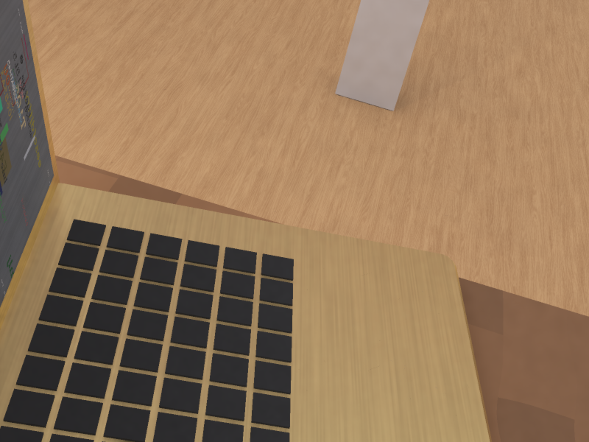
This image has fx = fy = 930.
The distance from the camera to point (x=581, y=67) comes out to 2.61 m.
From the viewpoint of this photo, point (x=285, y=423) is 0.38 m away.
The segment joining point (x=210, y=370) and point (x=581, y=67) has a length of 2.42 m.
A straight line from point (x=482, y=118) to point (x=514, y=113) would be 0.11 m long.
The vector from point (x=285, y=423) to point (x=391, y=50) has a length of 1.76 m.
